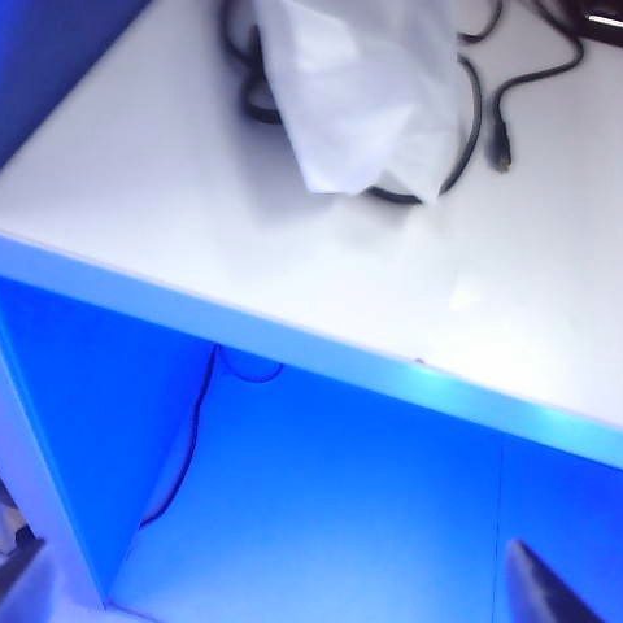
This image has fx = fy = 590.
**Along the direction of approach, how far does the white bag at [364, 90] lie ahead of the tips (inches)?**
7.4 in

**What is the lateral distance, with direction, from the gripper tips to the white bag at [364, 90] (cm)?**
Right by 1.9 cm

